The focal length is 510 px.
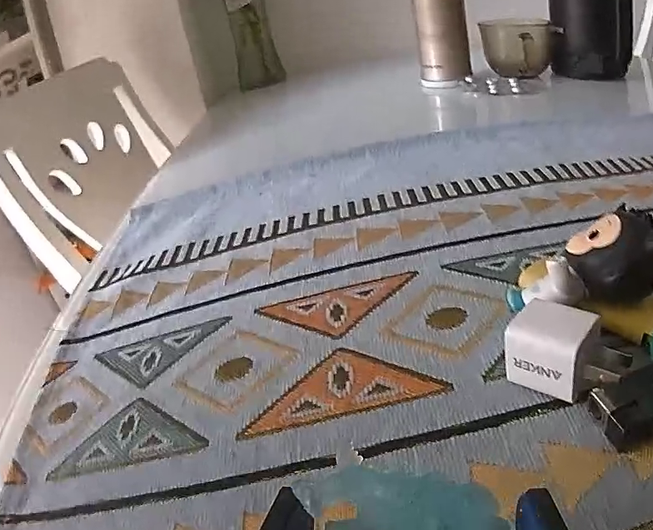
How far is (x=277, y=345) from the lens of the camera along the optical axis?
0.234 metres

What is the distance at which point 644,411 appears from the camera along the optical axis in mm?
138

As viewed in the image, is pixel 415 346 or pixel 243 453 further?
pixel 415 346

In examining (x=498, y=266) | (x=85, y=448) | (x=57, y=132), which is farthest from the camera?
(x=57, y=132)

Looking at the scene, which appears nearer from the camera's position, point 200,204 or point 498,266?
point 498,266

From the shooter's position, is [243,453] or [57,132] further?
[57,132]

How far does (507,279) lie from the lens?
0.781 ft

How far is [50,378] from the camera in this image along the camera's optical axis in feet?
0.856

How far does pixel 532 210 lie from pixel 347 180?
5.89 inches

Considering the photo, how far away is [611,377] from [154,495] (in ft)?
0.570

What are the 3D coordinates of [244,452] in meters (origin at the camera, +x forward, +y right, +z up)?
(0.183, -0.032, -0.069)

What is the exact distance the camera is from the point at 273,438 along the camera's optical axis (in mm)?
185

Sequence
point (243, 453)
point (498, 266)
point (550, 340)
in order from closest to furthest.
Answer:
point (550, 340), point (243, 453), point (498, 266)

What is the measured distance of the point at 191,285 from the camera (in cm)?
30.6

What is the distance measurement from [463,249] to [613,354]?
0.122 metres

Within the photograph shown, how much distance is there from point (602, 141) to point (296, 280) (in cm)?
28.9

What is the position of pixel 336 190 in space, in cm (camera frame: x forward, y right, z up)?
(37.8, 0.7, 5.6)

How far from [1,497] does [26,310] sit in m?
0.961

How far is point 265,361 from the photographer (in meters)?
0.227

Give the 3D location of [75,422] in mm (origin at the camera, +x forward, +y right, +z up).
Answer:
(223, -127, -70)

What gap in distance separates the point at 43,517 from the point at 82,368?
9.9 cm

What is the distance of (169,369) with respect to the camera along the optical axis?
240mm

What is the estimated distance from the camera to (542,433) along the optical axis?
0.156m
